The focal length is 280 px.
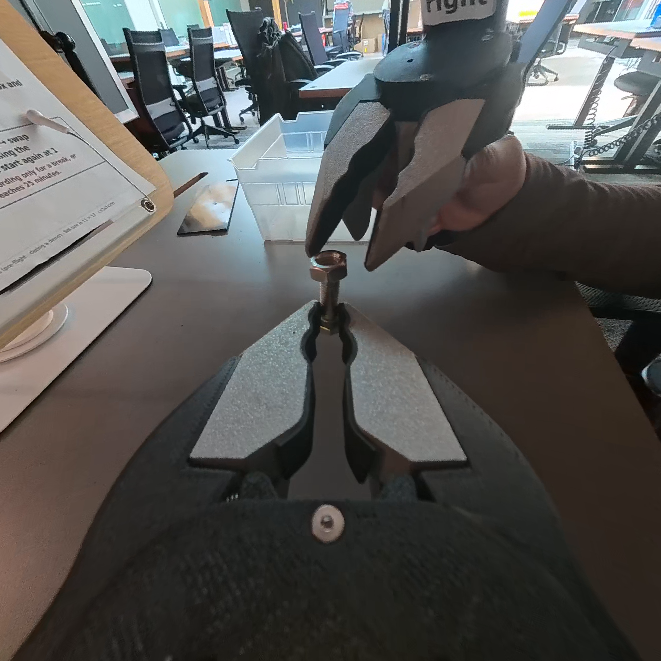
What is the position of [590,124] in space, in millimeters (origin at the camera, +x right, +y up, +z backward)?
(2549, 2016, -2714)

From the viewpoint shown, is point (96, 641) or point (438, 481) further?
point (438, 481)

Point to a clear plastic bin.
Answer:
[282,179]

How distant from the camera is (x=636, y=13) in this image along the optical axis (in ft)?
11.314

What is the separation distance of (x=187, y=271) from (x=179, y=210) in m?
0.189

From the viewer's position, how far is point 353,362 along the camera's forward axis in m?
0.096

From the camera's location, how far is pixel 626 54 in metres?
1.912

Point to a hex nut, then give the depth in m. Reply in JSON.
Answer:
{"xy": [328, 266], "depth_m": 0.122}

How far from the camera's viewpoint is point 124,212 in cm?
24.7

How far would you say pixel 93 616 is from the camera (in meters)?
0.040

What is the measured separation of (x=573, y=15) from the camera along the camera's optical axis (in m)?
3.435

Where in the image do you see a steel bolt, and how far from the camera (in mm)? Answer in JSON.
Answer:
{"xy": [327, 298], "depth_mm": 132}

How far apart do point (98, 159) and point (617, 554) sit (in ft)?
1.504

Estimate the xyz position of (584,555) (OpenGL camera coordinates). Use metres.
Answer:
(0.131, -0.116, -0.143)

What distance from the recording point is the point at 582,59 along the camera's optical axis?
3.982 m

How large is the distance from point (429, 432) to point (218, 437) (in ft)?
0.174

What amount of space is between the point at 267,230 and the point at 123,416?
0.254m

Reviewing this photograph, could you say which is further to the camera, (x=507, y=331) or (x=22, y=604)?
(x=507, y=331)

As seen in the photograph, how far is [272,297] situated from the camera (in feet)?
0.976

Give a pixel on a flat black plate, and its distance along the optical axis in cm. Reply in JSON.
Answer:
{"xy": [209, 211], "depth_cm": 44.9}

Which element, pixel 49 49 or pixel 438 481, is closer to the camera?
pixel 438 481
